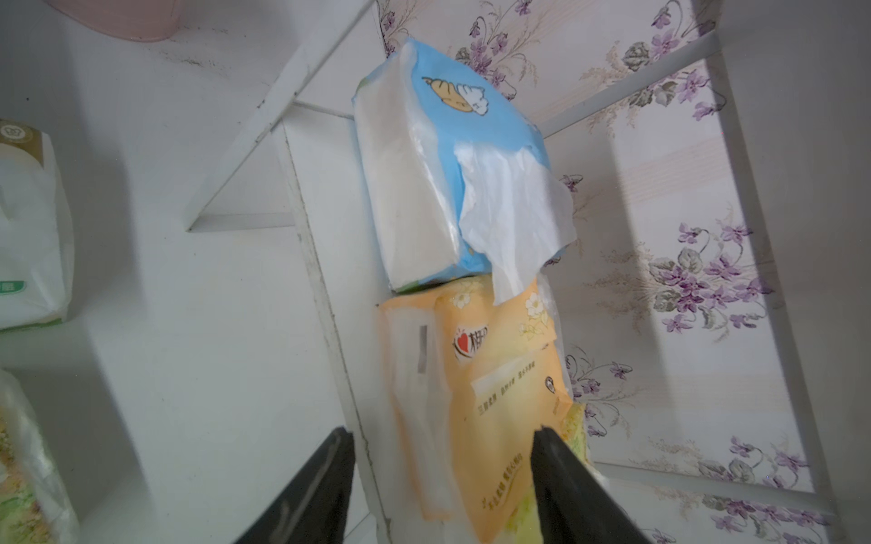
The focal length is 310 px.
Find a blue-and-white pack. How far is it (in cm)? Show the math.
Pixel: (470, 201)
Opposite edges: (440, 53), (485, 273)
Size in the image = √((485 - 440)² + (273 - 53)²) = 225 px
Real size ≈ 10.3 cm
Distance from the camera = focal length × real size / size in the image = 310 × 10.3 / 225 = 14.2 cm
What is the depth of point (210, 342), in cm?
22.9
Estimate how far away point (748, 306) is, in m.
0.314
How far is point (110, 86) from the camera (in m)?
0.213
